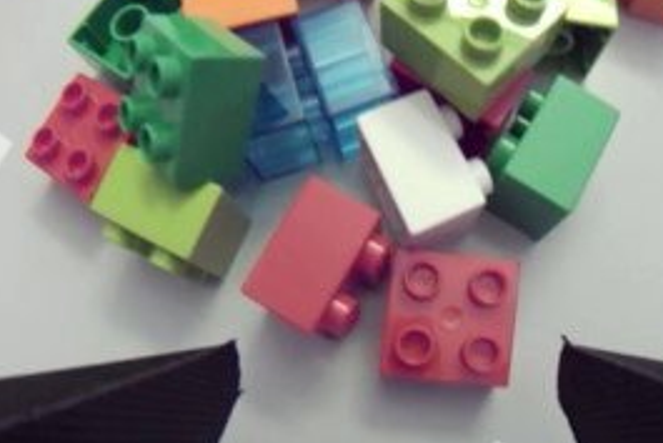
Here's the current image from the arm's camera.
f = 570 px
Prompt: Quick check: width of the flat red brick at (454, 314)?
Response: Around 3.1 cm, I'd say.

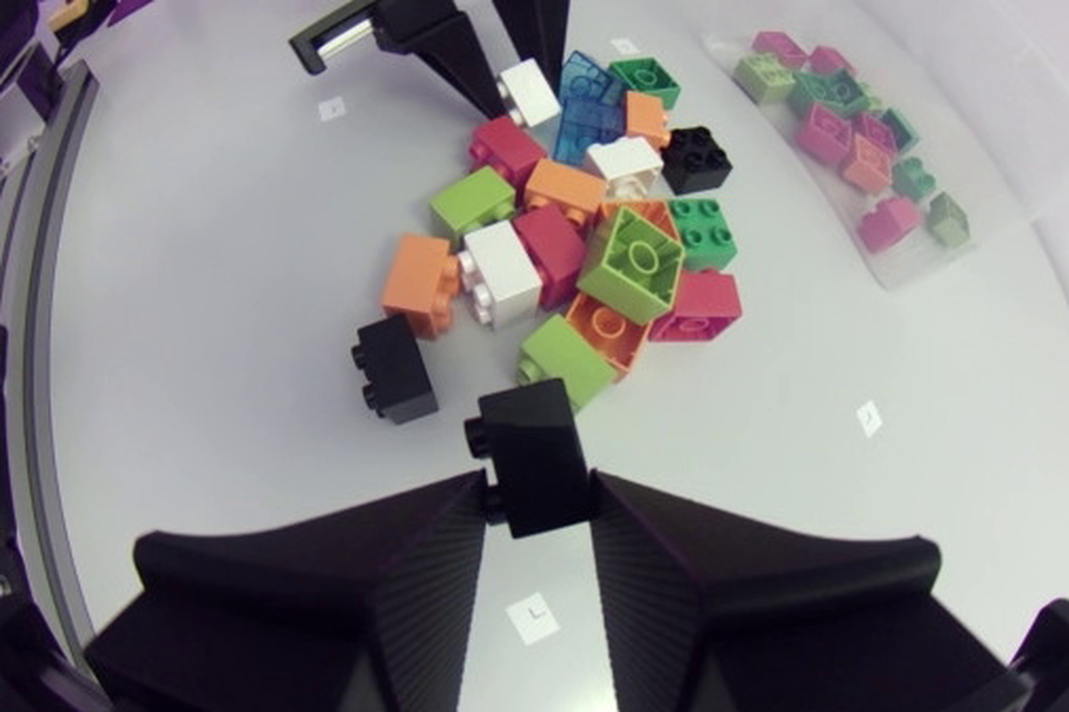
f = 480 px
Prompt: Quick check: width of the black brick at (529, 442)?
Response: Around 1.8 cm, I'd say.

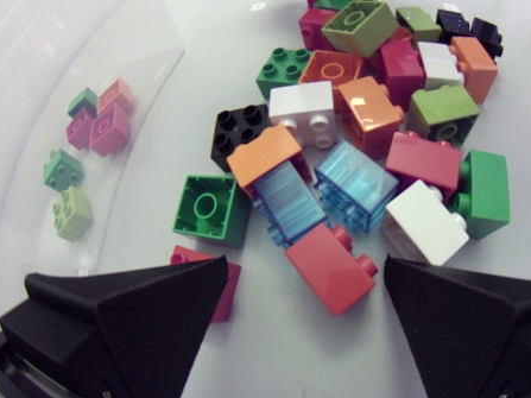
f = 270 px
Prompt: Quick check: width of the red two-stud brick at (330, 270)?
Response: Around 1.9 cm, I'd say.

